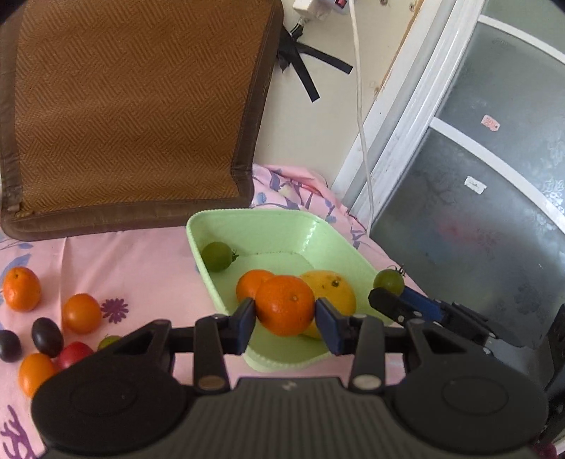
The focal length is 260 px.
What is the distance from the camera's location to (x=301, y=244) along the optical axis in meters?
0.322

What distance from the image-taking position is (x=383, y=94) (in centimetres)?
45.8

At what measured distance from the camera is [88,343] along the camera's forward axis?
0.142 meters

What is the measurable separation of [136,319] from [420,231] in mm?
482

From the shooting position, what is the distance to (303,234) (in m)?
0.319

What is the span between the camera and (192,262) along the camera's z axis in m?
0.259

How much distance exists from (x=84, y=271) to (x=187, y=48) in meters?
0.268

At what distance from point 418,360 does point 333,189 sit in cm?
55.2

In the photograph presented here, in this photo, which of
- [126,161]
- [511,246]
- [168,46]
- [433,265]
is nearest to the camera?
[168,46]

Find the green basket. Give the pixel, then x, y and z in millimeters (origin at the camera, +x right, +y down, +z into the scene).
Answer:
(247, 219), at (-44, -25, 274)

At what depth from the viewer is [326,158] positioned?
0.520 metres

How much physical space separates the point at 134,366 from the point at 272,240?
249 mm

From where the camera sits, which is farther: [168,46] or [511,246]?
[511,246]

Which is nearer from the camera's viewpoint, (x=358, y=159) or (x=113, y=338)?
(x=113, y=338)

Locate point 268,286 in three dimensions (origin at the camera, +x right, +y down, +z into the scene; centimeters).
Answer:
(-1.2, 2.5, 14.7)

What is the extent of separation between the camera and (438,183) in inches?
16.64

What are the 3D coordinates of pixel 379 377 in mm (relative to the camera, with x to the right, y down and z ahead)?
(24, 36, 61)

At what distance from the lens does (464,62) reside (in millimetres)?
326
